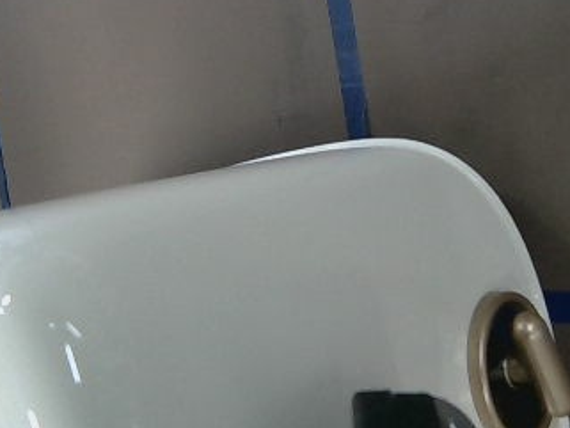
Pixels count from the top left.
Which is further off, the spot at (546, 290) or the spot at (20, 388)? It's the spot at (546, 290).
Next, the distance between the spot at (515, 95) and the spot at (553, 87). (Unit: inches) It's about 0.5 inches.
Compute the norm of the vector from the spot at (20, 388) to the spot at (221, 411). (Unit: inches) Roughly 1.5 inches.
